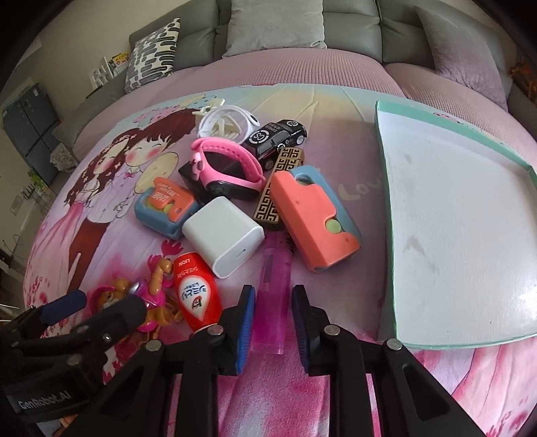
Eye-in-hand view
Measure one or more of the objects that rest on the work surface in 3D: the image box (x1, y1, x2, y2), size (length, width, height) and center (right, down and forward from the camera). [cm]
- orange and blue toy: [270, 165, 361, 272]; [6.6, 3.9, 2.9]; [2.9, 0.0, 13.0] cm
- white power adapter: [183, 197, 264, 278]; [4.3, 4.0, 2.2]; [-3.0, 1.2, 13.7] cm

